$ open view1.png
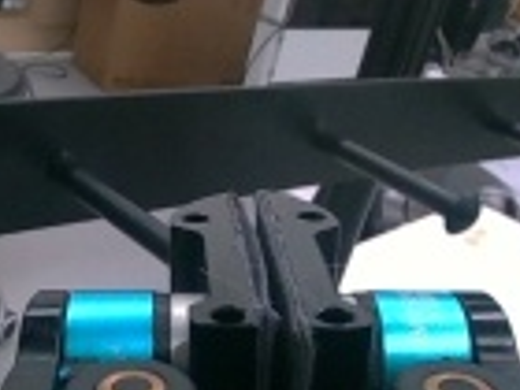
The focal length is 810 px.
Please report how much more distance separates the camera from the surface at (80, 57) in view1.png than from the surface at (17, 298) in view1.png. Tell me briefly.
Around 1.27 m deeper.

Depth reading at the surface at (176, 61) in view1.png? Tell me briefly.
It's about 2.61 m away.

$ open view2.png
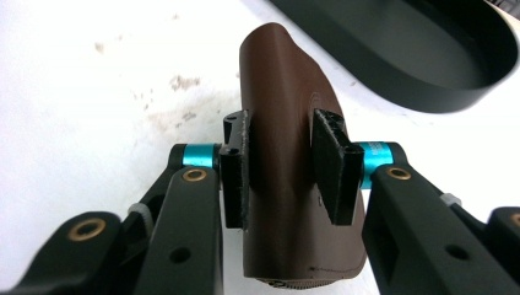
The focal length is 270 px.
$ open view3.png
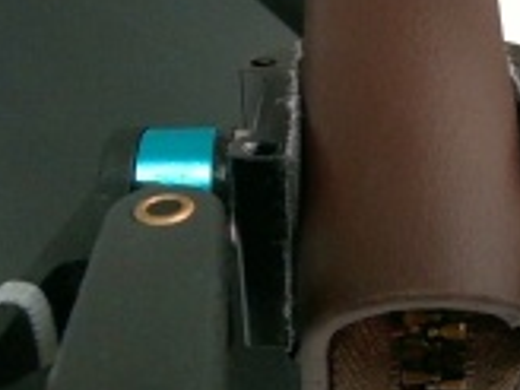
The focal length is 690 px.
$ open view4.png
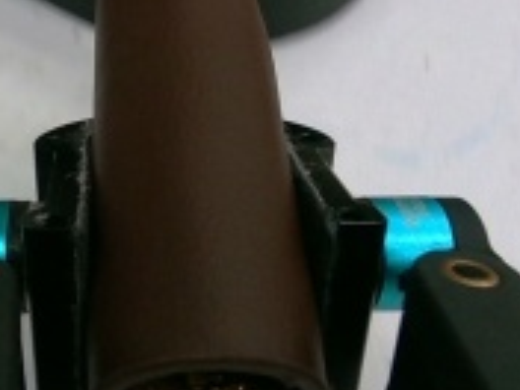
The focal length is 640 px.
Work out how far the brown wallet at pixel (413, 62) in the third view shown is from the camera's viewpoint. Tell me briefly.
The depth is 0.09 m.

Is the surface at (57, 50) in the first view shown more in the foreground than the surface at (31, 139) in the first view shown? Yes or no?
no

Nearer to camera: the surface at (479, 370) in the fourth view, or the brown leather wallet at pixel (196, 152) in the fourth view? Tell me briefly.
Should be the surface at (479, 370) in the fourth view.

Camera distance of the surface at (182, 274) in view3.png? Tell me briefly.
0.07 m.

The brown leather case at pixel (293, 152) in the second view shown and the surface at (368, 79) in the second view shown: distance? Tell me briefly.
About 0.14 m, straight-line.

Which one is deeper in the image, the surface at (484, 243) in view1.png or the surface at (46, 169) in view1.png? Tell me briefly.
The surface at (484, 243) in view1.png, it's more distant.

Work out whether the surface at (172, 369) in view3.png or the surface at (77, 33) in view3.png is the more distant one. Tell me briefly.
The farther one is the surface at (77, 33) in view3.png.

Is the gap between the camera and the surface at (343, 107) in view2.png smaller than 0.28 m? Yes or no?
yes

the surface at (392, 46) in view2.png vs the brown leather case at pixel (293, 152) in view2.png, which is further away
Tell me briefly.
The surface at (392, 46) in view2.png, by depth.

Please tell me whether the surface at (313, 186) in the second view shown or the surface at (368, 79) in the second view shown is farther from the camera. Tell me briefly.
That's the surface at (368, 79) in the second view shown.

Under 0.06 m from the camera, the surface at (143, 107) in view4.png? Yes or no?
no

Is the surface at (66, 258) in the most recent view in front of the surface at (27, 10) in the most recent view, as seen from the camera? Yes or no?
yes

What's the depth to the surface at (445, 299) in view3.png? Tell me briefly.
0.08 m, roughly.

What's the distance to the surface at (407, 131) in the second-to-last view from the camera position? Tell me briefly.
Its depth is about 0.09 m.

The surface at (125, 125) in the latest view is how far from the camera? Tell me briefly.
I'd say 0.10 m.

